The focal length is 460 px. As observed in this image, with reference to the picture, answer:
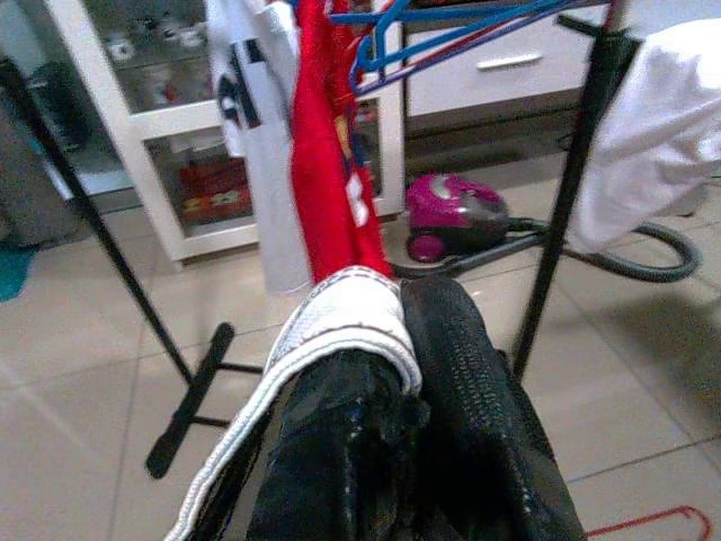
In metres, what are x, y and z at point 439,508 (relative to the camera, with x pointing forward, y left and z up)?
(0.061, -0.011, -0.033)

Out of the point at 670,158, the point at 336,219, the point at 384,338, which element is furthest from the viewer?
the point at 670,158

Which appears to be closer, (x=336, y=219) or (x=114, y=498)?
(x=336, y=219)

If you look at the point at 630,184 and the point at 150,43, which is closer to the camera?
the point at 630,184

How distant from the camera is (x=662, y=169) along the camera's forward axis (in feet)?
1.63

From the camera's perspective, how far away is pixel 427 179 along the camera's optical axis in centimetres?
121.0

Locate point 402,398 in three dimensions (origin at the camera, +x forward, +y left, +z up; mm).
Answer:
(60, -6, -18)

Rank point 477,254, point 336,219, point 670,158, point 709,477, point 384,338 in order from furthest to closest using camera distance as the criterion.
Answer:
1. point 477,254
2. point 709,477
3. point 670,158
4. point 336,219
5. point 384,338

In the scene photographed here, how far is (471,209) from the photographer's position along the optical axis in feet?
3.79

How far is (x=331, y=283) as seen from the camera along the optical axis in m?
0.09

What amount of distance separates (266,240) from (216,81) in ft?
0.73

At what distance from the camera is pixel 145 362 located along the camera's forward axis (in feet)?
3.42

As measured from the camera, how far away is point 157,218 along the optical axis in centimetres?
113.5

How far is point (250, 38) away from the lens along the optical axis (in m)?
0.51

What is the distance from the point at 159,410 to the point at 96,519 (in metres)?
0.21

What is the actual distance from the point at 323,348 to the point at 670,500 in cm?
97.8

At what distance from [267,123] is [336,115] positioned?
0.28 metres

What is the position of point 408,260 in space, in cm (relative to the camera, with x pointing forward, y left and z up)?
(124.6, -13.2, 1.0)

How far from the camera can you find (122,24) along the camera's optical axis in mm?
934

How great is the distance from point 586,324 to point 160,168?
3.506 ft

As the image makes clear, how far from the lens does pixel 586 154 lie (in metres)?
0.53

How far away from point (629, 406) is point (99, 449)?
105.9 cm

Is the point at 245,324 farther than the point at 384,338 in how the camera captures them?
Yes
